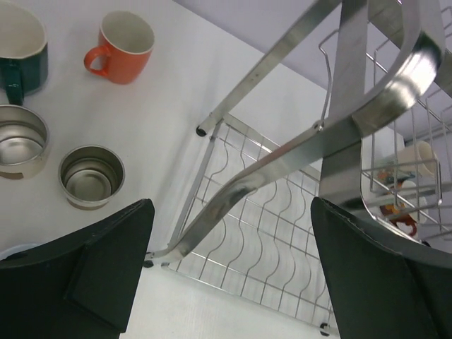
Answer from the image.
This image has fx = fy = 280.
[request] Teleop check — nudging the hand 30 inches forward, would it still be short of the orange cup? Return a boolean.
[reply] False
[request] is the mug located at <24, 63> more right than the gripper fingers
Return a boolean.
[reply] False
[request] how far ahead of the gripper tips is the mug located at <24, 63> along its axis
(in inches)
[reply] 9.1 inches.
[request] Should the TCP slide left or right to align with the orange cup?
[reply] Left.
